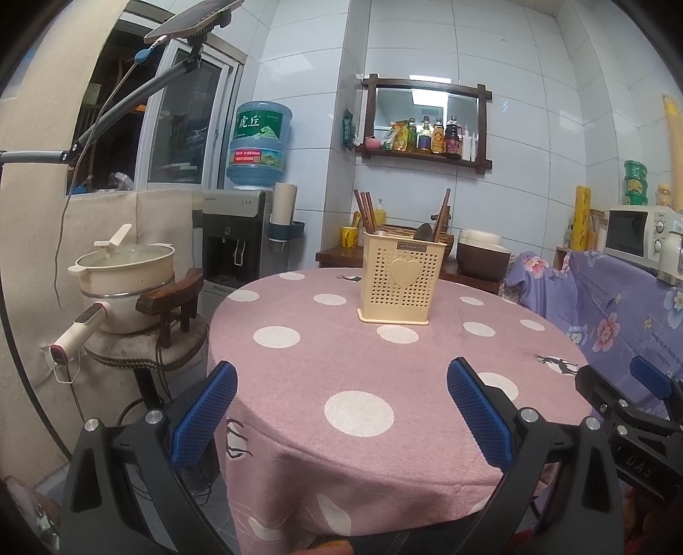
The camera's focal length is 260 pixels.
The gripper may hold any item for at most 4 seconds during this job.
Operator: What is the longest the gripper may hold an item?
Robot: It may hold an item for at most 4 seconds.
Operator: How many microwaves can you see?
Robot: Just one.
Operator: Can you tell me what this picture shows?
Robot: A tiled kitchen or dining area with a round table under a pink spotted cloth, a utensil basket on it, a water dispenser and a microwave, with black and blue gripper jaws in the foreground.
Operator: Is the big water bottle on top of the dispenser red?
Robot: No, it's blue.
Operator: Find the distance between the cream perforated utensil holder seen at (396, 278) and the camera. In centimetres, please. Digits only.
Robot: 44.6
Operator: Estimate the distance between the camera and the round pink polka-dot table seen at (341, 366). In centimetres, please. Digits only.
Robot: 32.5
